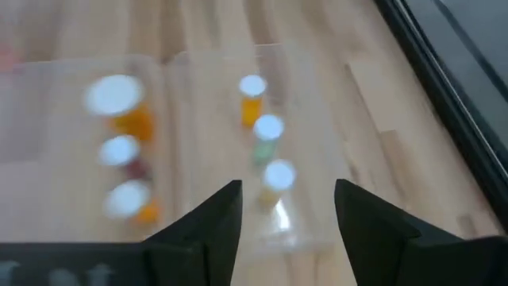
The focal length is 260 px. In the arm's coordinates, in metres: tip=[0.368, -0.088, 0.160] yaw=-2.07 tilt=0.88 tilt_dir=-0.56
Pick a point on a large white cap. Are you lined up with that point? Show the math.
Large white cap: at (128, 199)
Going straight down, the gripper lands at: (251, 246)
Gap right in the picture ≈ -0.102 m
Gap up in the picture ≈ 0.023 m
Picture right, in the arm's axes = (cos(yaw), sin(yaw)) = (cos(-2.07), sin(-2.07)) = (-0.479, -0.878)
Picture up, in the arm's axes = (-sin(yaw), cos(yaw)) = (0.878, -0.479)
Move = gap right × picture right + gap up × picture up = -0.102 × (-0.479, -0.878) + 0.023 × (0.878, -0.479) = (0.069, 0.079) m
New position = tip + move = (0.368, -0.088) + (0.069, 0.079) = (0.437, -0.009) m
Length of the move = √(0.069² + 0.079²) = 0.105 m
Lined up (within 0.02 m)? 0.105 ≥ 0.02, so no
